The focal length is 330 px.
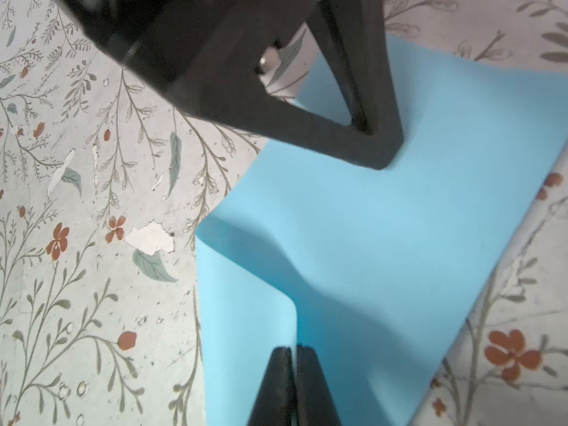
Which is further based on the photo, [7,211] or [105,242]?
[7,211]

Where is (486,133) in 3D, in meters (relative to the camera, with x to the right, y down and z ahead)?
(0.070, -0.026, 0.109)

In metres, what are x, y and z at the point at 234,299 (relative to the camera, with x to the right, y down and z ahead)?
(-0.018, 0.030, 0.130)

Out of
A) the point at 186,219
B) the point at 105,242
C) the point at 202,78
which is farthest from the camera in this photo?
the point at 105,242

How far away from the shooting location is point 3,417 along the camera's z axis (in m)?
0.18

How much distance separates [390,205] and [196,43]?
0.273 ft

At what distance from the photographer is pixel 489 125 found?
109mm

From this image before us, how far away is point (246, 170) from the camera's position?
0.15 metres

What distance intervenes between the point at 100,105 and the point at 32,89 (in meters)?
0.10

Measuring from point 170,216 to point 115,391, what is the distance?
7.3cm

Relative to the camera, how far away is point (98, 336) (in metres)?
0.17

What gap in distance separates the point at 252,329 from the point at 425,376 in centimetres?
5.7

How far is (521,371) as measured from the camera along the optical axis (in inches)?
3.67

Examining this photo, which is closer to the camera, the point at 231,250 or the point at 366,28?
the point at 366,28

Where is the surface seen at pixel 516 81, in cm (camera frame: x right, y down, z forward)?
(8.2, -4.3, 10.9)

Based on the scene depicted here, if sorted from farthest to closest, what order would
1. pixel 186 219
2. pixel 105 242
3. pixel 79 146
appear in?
1. pixel 79 146
2. pixel 105 242
3. pixel 186 219

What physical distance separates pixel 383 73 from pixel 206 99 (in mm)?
60

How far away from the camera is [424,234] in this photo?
110 mm

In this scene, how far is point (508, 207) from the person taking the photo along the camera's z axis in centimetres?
10.1

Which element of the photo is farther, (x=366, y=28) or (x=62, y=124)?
(x=62, y=124)

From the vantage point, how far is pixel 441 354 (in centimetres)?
10.1

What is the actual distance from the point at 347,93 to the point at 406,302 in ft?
0.22

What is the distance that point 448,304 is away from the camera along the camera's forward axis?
103 millimetres
